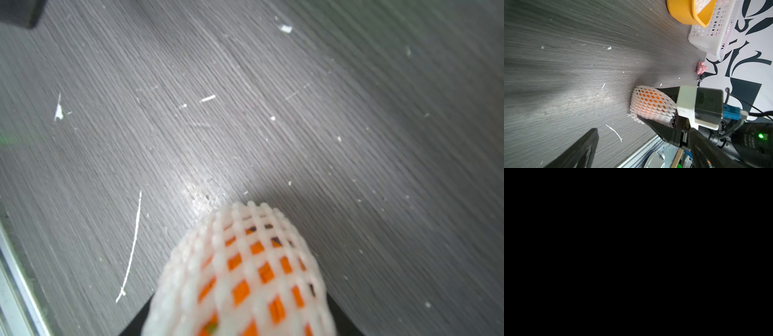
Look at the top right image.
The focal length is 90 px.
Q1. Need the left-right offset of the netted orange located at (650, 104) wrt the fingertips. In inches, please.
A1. Right 0.7 in

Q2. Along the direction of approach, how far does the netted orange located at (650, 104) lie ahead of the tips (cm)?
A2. 7.6 cm

